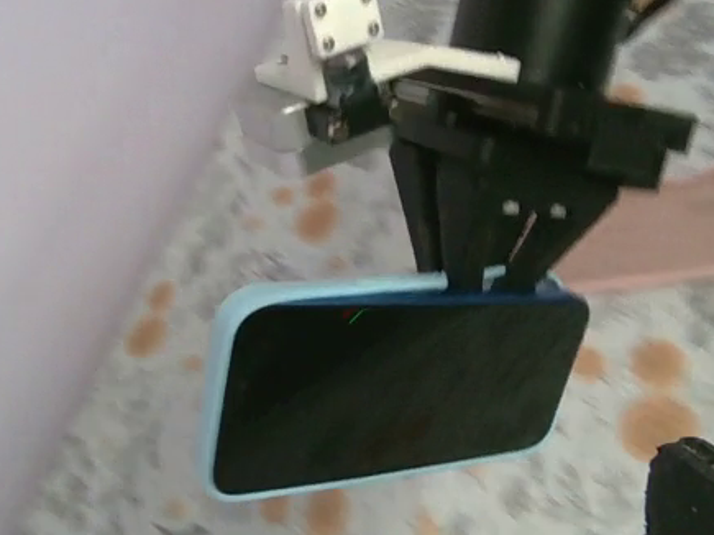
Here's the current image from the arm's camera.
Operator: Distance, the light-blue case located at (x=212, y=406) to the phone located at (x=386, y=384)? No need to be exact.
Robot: 6 cm.
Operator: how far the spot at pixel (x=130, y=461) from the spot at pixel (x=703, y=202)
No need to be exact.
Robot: 45 cm.
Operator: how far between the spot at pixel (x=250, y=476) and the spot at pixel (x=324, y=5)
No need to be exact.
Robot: 15 cm.
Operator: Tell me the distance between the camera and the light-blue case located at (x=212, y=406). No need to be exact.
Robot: 22 cm.
